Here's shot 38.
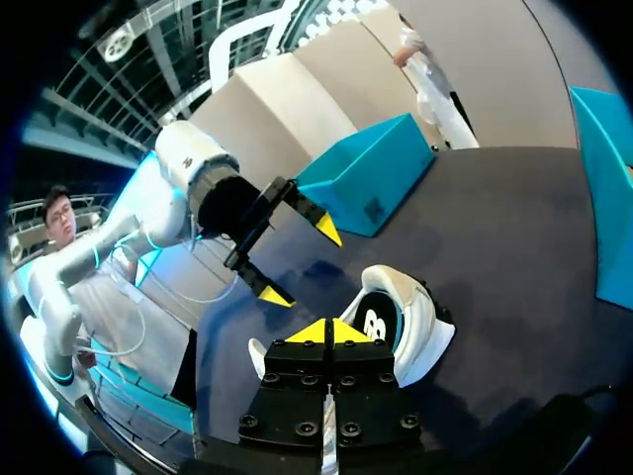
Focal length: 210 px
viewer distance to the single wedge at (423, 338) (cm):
15.3
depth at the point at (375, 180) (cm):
39.3
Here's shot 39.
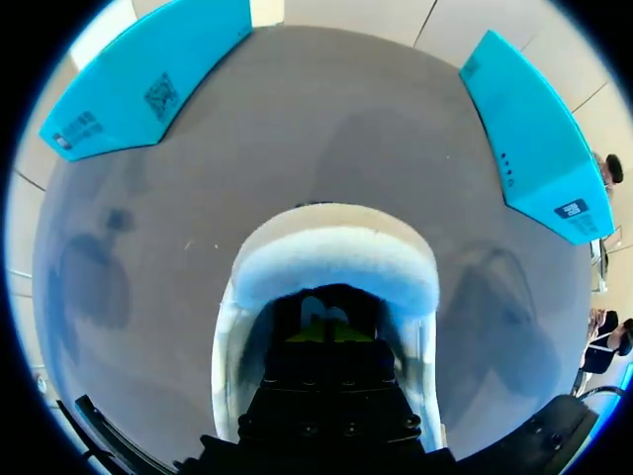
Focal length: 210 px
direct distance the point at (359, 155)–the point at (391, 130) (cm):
5.3
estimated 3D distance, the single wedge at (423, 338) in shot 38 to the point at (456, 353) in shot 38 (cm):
6.8
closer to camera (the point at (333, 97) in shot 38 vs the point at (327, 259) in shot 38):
point at (327, 259) in shot 38
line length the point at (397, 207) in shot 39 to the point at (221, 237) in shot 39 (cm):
14.2
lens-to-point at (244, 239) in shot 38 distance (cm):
24.4
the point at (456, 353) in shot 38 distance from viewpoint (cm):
17.1
